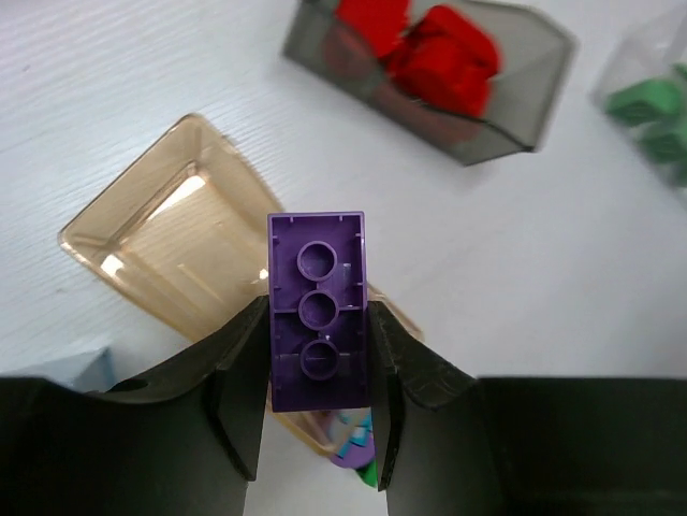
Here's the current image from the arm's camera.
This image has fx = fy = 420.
Euclidean the surface at (570, 200)–the surface at (282, 162): 23.9 centimeters
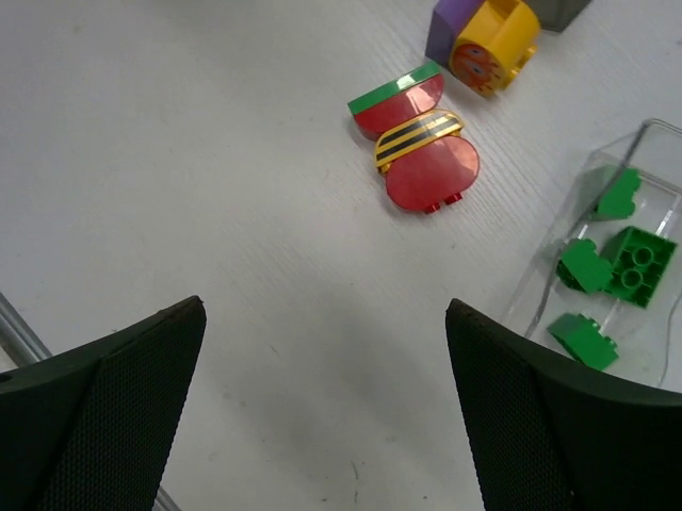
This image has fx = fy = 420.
Euclidean the surface at (435, 338)–the surface at (76, 398): 26.7 centimeters
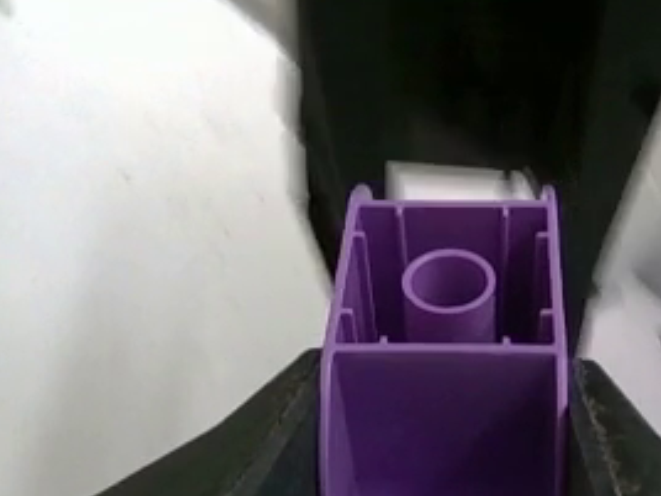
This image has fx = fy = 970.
Euclidean the surface at (390, 18)–the surface at (351, 119): 2.1 centimeters
